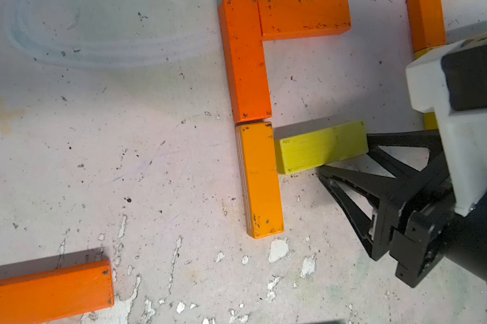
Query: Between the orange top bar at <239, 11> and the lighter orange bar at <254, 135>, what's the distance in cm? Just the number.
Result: 9.1
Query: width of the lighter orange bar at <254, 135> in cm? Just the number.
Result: 3.0
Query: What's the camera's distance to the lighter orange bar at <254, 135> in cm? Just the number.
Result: 24.6
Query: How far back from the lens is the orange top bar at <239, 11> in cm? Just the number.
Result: 24.0
